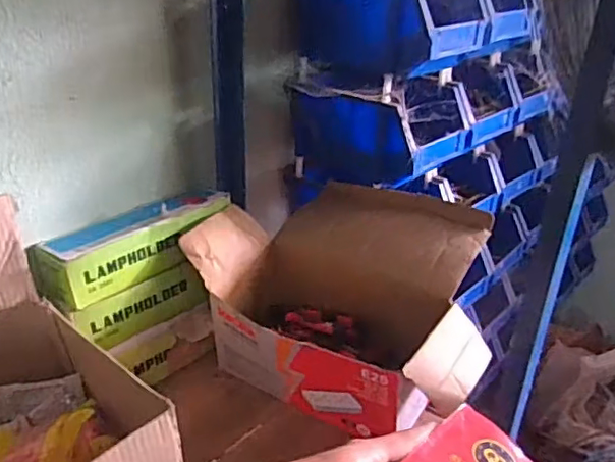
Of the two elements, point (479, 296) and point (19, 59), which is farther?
point (479, 296)

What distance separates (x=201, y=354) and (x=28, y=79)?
15.14 inches

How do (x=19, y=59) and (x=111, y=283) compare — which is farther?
(x=111, y=283)

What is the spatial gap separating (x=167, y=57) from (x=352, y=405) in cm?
48.2

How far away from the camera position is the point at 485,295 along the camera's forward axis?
1.121 meters

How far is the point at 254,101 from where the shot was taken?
0.959 metres

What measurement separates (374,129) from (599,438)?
3.219 feet

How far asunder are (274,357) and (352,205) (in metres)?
0.248

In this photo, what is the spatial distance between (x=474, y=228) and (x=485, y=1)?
0.309 metres

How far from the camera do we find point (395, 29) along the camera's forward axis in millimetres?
747

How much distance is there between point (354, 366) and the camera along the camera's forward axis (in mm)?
611

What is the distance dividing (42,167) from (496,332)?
85.7 cm

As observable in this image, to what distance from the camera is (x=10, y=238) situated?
0.623 metres

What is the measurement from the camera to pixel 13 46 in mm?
606

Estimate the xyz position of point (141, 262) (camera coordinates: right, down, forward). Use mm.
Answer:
(-205, 39, 713)

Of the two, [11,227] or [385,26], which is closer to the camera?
[11,227]

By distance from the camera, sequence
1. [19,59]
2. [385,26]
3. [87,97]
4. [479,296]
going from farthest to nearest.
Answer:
[479,296], [385,26], [87,97], [19,59]

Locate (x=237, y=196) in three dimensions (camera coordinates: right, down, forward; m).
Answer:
(-0.099, -0.049, 0.824)

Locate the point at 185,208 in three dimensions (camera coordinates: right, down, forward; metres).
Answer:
(-0.160, -0.029, 0.764)

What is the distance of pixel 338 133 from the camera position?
0.856 m

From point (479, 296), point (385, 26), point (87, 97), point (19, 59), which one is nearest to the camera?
point (19, 59)

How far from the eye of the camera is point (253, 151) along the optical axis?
0.996 meters

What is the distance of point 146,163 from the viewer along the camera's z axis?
0.764 meters
